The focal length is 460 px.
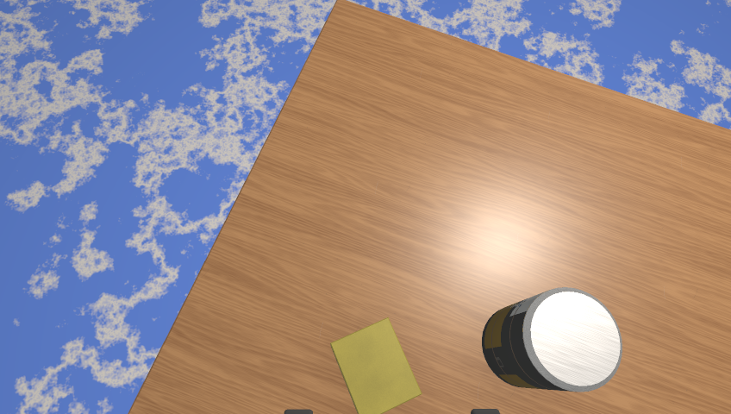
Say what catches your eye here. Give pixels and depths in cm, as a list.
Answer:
- block (375, 368): 38.0 cm
- can (553, 341): 33.1 cm

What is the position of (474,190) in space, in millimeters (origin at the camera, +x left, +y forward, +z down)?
(-116, 488, -18)

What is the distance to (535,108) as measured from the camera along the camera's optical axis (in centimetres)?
52.8

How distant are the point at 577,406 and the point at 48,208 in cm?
132.9

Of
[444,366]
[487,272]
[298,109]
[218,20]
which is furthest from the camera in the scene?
[218,20]

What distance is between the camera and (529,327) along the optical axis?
1.095 feet

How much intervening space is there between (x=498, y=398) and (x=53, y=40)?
1.614 m

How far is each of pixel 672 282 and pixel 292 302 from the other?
1.257ft

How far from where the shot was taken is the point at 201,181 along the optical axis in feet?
4.196

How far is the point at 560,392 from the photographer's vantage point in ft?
1.391

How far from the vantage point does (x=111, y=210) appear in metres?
1.235

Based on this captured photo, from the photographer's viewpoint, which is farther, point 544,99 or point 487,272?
point 544,99

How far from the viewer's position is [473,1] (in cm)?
155.9

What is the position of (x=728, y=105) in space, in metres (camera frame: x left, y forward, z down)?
(-1.168, 1.475, -0.326)

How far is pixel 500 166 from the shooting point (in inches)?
19.68

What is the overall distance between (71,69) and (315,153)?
49.61 inches

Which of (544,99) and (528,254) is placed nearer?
(528,254)

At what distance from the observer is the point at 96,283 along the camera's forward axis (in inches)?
46.01
